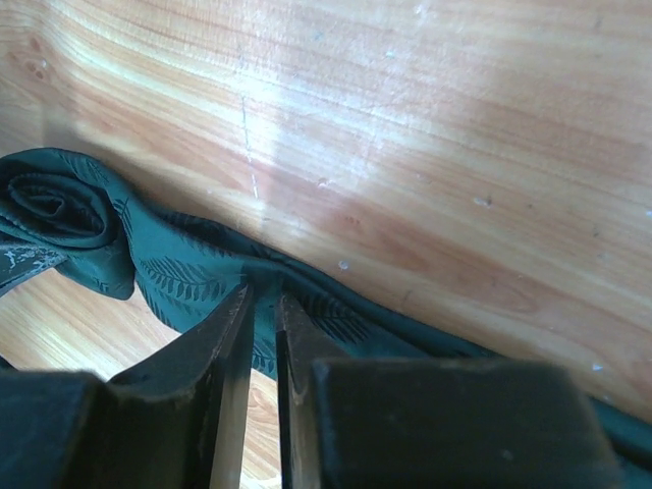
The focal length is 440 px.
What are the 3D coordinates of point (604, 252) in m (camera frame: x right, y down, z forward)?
(0.061, 0.002, 0.102)

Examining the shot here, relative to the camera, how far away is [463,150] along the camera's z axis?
4.15 inches

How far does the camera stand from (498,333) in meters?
0.122

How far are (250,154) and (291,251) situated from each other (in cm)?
3.4

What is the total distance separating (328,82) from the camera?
0.368 ft

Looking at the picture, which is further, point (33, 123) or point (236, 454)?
point (33, 123)

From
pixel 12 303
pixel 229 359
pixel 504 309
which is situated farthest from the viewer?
pixel 12 303

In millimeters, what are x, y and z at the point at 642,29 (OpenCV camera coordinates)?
(56, -38, 83)

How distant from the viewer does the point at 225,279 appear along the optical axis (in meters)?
0.149

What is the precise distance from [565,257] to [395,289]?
0.145 feet

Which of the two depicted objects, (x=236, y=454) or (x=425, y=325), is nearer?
(x=236, y=454)

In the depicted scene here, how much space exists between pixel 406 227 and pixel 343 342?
0.041 metres

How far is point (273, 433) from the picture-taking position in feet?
0.641

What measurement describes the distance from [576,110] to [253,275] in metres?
0.098

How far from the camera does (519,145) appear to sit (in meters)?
0.100

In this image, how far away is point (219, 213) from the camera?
15.0cm

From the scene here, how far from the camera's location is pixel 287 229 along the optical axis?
0.140m

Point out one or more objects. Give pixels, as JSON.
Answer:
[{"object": "flat tie", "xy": [191, 275]}]
